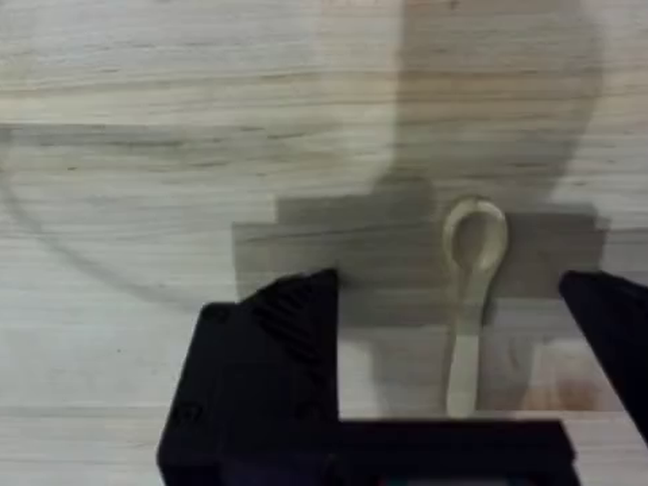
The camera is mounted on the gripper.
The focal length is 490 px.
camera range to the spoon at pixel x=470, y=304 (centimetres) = 20.8
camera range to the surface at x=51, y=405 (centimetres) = 23.8
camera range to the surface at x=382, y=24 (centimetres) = 16.1
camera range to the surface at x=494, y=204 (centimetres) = 18.8
